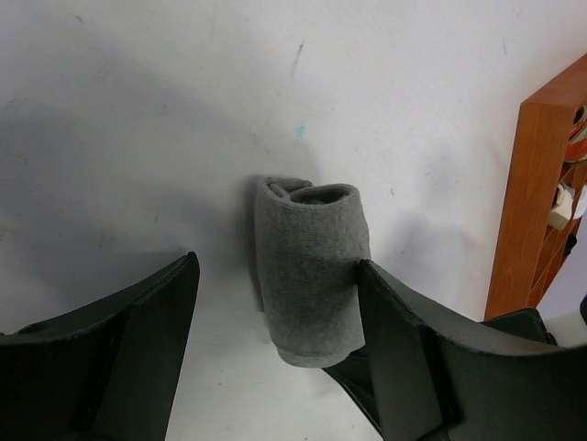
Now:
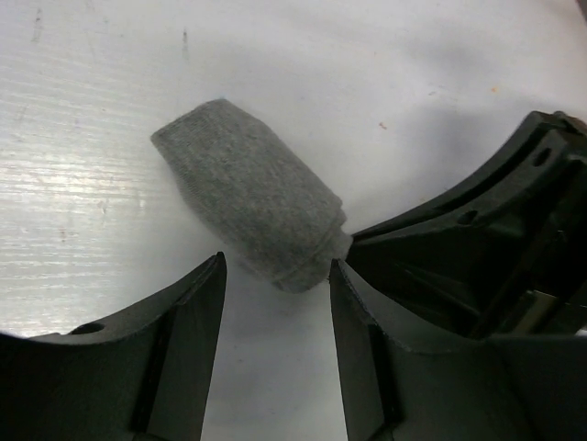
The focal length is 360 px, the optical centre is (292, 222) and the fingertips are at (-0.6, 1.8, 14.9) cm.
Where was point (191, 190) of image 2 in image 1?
[276, 257]
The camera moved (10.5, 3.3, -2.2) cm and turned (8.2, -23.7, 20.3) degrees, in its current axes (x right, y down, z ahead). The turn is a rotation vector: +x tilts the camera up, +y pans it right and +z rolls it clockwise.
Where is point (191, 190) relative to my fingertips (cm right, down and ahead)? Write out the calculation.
Same point in image 1: (276, 257)
Lens distortion: small
Without the rotation = (276, 257) rotated by (-8.2, 23.7, -20.3) degrees = (455, 290)
Shift in x = 455 - 191 = 264 px
Pixels from centre = 455 - 292 = 163 px
Depth = (focal length * move right - pixels from centre * move ahead) / shift = (360 * 10.5 - 163 * (-2.2)) / 264 = (3780 - (-358.6)) / 264 = 4138.6 / 264 = 15.7 cm
Right of the camera = (x - centre x) * depth / focal length = (191 - 292) * 15.7 / 360 = -4.4 cm
Down from the camera = (y - centre y) * depth / focal length = (190 - 222) * 15.7 / 360 = -1.4 cm
Offset = (right, down, depth) - fingertips = (-4.4, -1.4, 15.7) - (-0.6, 1.8, 14.9) = (-3.8, -3.2, 0.8) cm
Between the fingers? no
